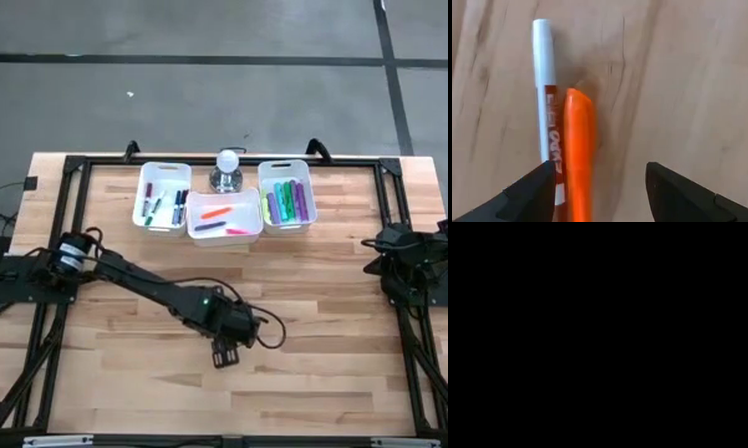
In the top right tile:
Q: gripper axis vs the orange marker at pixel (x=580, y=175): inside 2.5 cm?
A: Yes.
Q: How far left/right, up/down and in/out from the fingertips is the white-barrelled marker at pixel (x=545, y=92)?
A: Left: 2.8 cm, up: 3.3 cm, forward: 2.0 cm.
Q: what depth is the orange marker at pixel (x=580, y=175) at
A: 12.0 cm.
